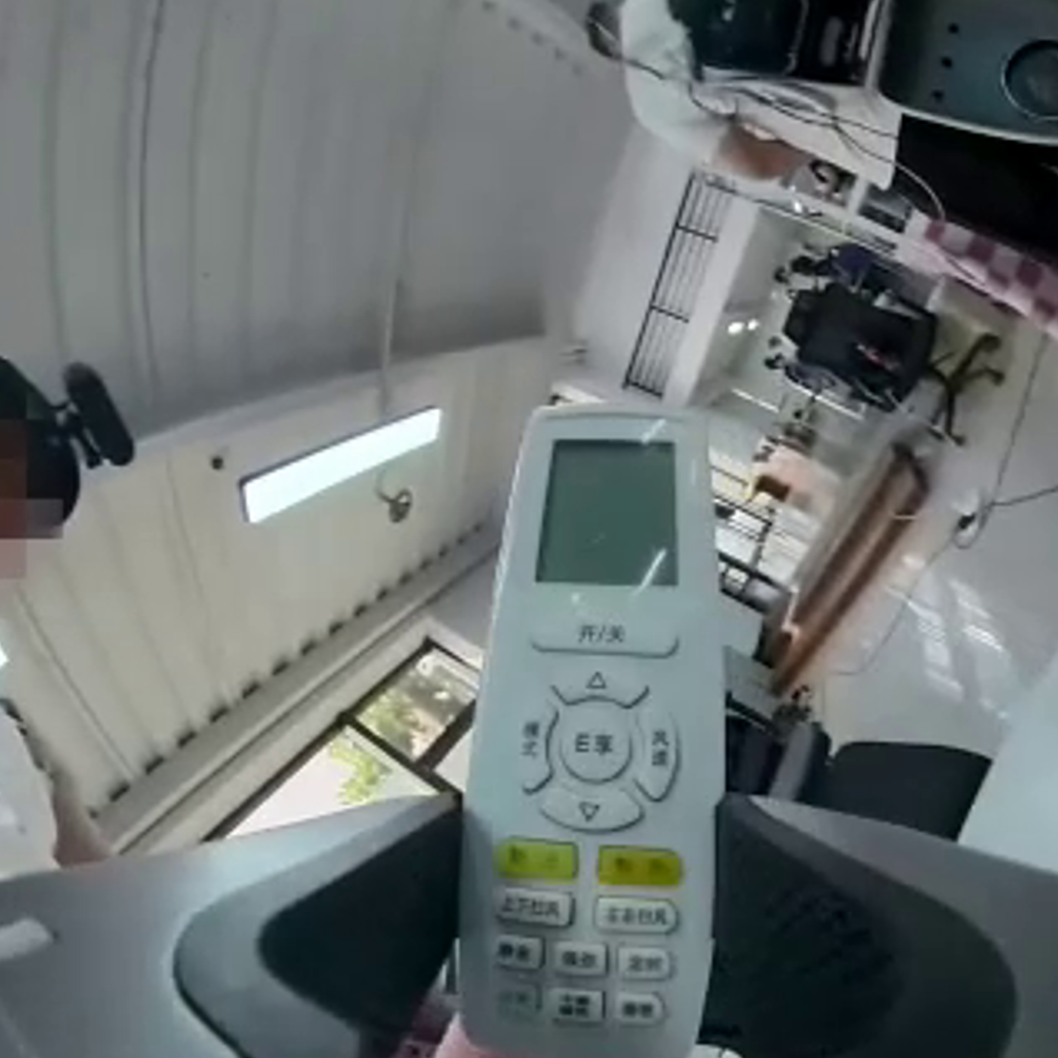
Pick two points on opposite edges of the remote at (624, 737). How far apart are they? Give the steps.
Actual span ≈ 4.9 cm
Endpoints: (478, 727), (724, 744)
Apparent span = √((724 - 478)² + (744 - 727)²) = 247 px
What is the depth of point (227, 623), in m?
2.325
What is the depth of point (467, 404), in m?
3.423
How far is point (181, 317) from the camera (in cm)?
146.6
